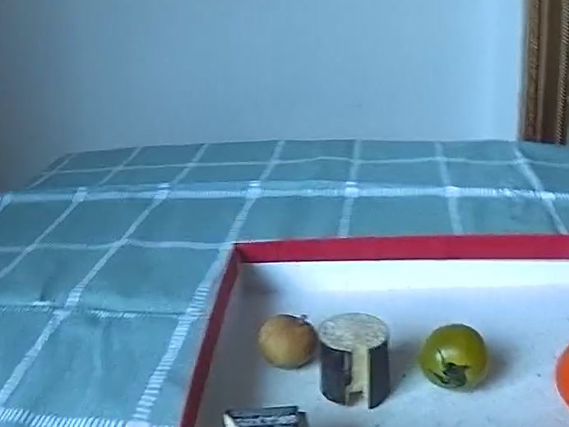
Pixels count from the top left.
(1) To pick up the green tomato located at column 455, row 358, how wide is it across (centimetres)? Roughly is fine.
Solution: ~3 cm.
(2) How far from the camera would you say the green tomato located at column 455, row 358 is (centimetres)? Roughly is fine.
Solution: ~29 cm.
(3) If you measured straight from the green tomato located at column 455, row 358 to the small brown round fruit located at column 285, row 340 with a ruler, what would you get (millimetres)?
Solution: ~87 mm.
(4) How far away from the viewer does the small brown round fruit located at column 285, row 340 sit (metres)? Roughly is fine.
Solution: ~0.31 m.
